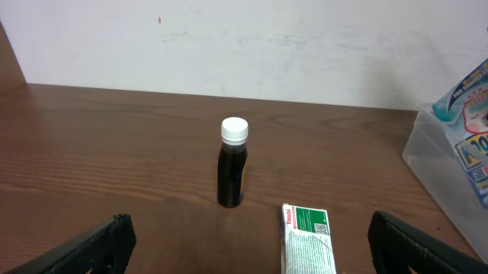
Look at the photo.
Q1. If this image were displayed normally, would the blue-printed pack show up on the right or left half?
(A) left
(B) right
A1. B

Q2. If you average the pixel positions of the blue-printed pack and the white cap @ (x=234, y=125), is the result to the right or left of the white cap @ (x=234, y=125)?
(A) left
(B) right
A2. B

